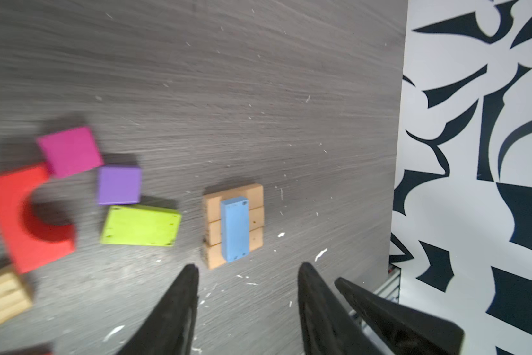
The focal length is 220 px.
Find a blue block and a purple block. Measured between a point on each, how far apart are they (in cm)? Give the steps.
Blue block: at (235, 207), depth ≈ 23.0 cm
Purple block: at (119, 180), depth ≈ 17.6 cm
Gap in the image plane ≈ 9.8 cm
Depth gap = 23.0 − 17.6 = 5.4 cm
Total distance = √(gap in the image plane² + depth gap²) = √(9.8² + 5.4²) = 11.2 cm
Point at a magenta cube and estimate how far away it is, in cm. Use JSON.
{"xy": [68, 148], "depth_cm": 15.6}
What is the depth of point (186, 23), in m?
0.213
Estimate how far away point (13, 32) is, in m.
0.147
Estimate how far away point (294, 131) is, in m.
0.313
